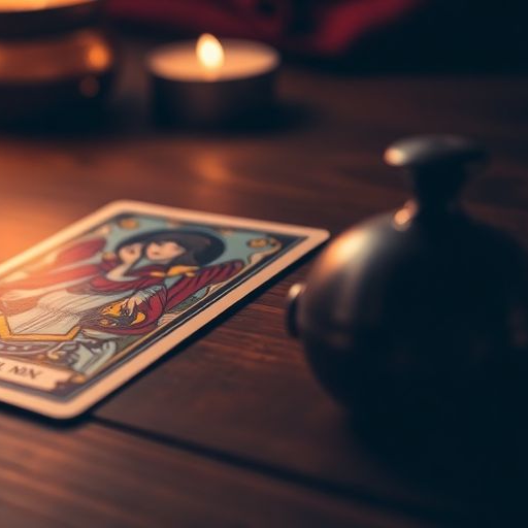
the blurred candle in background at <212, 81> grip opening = 4.2 cm.
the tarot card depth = 42.1 cm.
